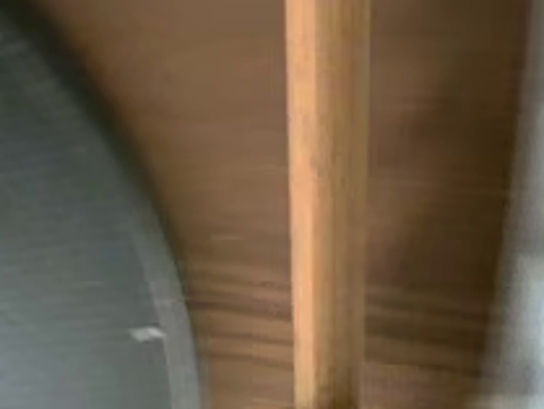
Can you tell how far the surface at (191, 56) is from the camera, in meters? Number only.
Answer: 0.294
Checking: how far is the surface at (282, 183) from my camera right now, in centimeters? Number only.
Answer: 29.5
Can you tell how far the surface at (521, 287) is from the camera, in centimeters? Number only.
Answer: 28.3
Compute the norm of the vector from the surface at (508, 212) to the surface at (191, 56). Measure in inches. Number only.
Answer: 4.8
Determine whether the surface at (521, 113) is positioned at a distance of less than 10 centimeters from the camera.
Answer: No
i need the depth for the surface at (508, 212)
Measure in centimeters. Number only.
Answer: 27.9
